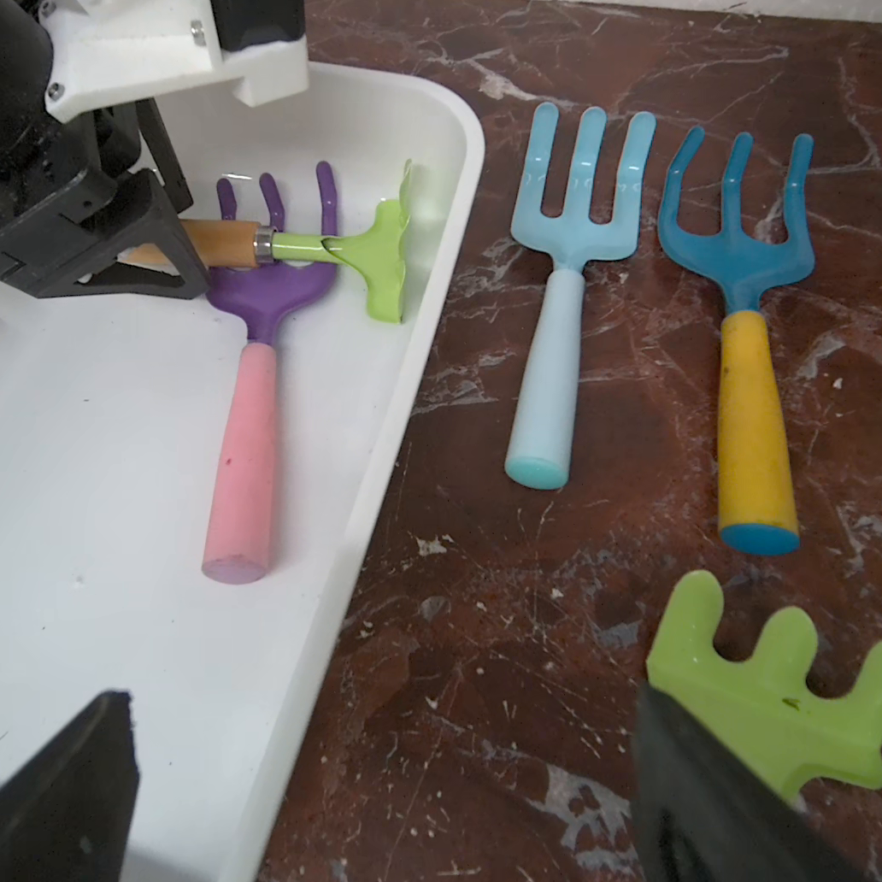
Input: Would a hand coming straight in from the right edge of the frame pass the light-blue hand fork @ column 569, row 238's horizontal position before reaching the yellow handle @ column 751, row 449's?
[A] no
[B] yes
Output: A
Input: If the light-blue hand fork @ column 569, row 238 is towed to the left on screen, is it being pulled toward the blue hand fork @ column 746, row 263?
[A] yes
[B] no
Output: B
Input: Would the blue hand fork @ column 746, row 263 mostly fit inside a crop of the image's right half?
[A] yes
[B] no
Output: A
